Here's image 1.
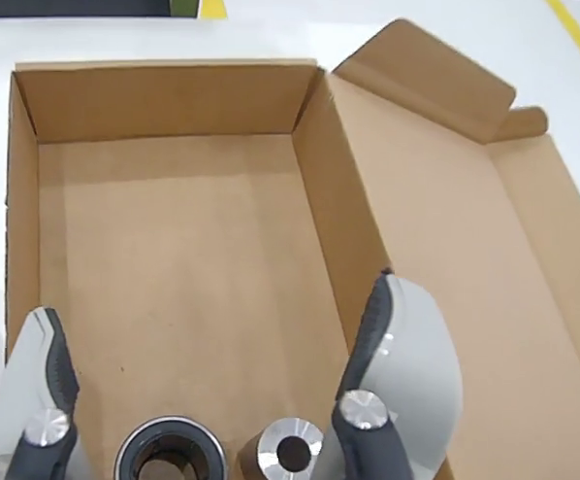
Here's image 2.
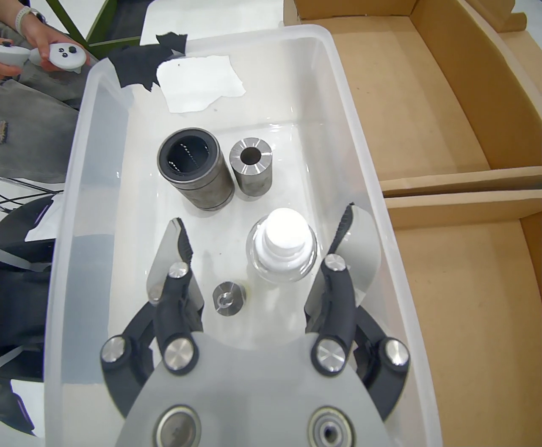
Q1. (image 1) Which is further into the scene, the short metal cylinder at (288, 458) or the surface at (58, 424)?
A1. It's the short metal cylinder at (288, 458).

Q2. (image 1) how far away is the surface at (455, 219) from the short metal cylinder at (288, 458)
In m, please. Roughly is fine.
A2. ~0.21 m

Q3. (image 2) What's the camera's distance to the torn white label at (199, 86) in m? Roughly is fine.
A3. Maybe 0.19 m.

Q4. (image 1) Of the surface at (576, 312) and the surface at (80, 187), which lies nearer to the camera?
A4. That would be the surface at (80, 187).

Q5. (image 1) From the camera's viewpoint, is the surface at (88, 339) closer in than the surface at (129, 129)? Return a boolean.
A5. true

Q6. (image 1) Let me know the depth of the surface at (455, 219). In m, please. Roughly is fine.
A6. The surface at (455, 219) sits about 0.36 m away.

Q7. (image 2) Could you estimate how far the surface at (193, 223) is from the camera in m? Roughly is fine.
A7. Close to 0.22 m.

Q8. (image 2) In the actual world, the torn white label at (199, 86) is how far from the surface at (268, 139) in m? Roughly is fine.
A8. I'd say 0.09 m.

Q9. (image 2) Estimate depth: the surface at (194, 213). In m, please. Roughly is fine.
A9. It's about 0.22 m away.

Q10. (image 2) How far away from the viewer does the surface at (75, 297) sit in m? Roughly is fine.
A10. Estimated at 0.12 m.

